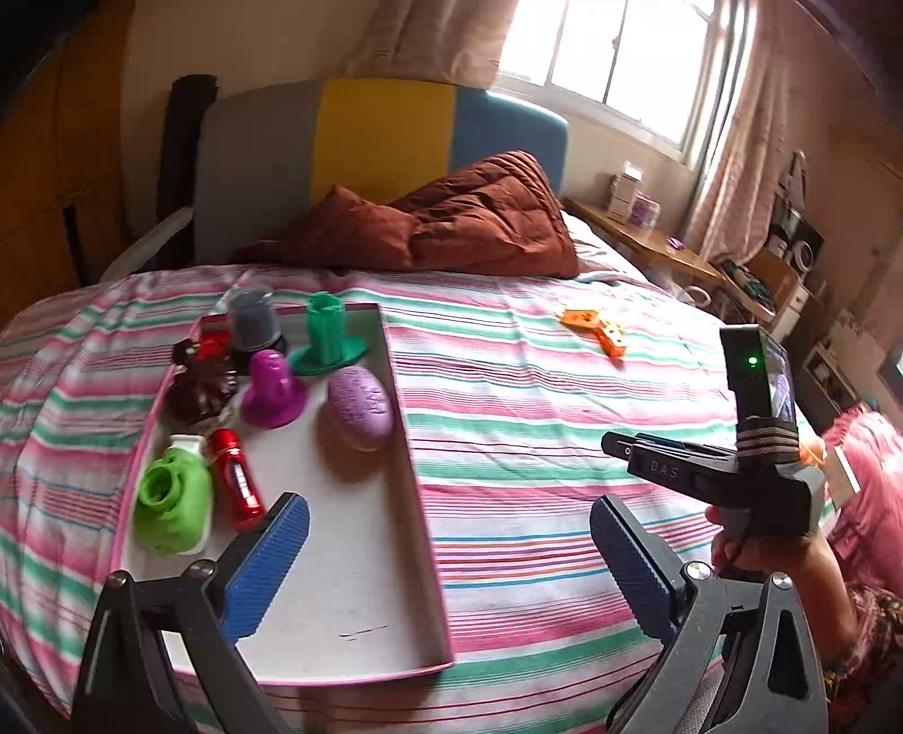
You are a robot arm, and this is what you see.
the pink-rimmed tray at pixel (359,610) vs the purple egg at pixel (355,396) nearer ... The pink-rimmed tray.
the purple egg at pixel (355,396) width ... 4.1 centimeters.
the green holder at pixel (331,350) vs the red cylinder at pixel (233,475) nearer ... The red cylinder.
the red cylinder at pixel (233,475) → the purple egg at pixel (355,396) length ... 9.9 centimeters.
